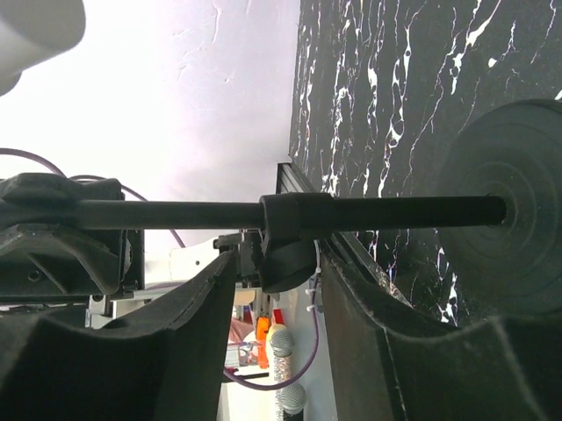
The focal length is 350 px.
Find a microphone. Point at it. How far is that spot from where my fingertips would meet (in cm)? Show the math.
Where the fingertips would meet: at (277, 259), depth ≈ 14.9 cm
Microphone: at (293, 395), depth ≈ 59.4 cm
Forward = object depth - fingertip depth = 59.4 - 14.9 = 44.5 cm
Right of the fingertips ≈ 2.3 cm
Down from the fingertips ≈ 29.5 cm
Distance = sqrt(forward^2 + right^2 + down^2) = sqrt(44.5^2 + 2.3^2 + 29.5^2) = 53.4 cm
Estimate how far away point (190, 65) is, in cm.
64.8
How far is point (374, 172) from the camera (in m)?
0.358
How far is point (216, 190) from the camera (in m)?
0.767
